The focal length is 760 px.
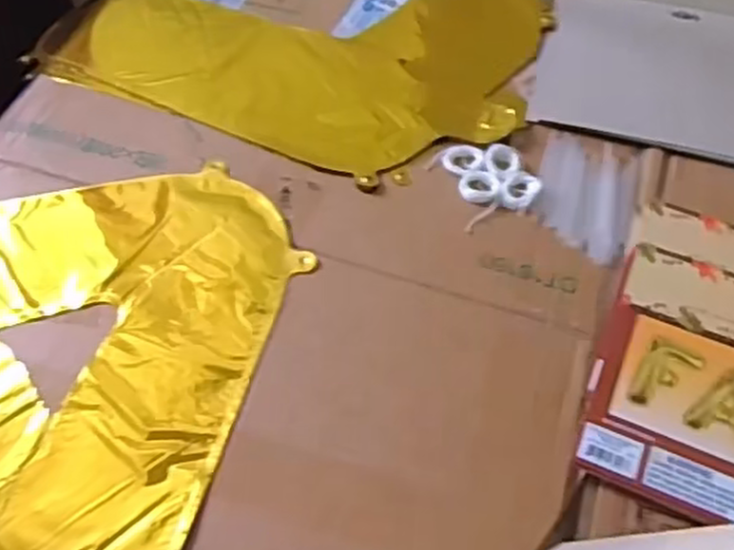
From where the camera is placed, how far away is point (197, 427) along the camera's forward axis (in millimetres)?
445

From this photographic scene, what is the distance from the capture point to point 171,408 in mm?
451

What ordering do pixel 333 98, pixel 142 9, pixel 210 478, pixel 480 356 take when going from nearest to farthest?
pixel 210 478
pixel 480 356
pixel 333 98
pixel 142 9

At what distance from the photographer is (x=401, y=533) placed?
41.6 centimetres

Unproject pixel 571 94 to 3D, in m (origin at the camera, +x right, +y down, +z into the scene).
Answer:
(0.178, -0.158, 0.686)

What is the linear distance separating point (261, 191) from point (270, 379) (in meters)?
0.15

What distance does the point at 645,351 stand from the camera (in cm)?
47.4

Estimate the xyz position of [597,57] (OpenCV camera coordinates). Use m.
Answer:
(0.198, -0.188, 0.681)

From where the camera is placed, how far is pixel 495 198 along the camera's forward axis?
54.7 centimetres

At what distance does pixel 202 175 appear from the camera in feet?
1.83

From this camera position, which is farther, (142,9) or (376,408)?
(142,9)

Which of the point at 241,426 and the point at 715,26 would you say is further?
the point at 715,26

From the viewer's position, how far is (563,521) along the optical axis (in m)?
0.43

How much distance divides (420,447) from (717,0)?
0.48m

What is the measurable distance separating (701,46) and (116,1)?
1.687ft

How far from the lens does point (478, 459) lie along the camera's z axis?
440mm

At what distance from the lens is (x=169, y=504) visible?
41.8 cm

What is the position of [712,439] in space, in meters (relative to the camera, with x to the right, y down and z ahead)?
(0.195, 0.094, 0.441)

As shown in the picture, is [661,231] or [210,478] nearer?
[210,478]

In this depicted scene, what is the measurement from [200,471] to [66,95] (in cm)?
36.0

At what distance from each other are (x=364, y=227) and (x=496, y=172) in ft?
0.35

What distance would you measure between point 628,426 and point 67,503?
32.1cm

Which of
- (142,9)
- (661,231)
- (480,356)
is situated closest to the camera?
(480,356)
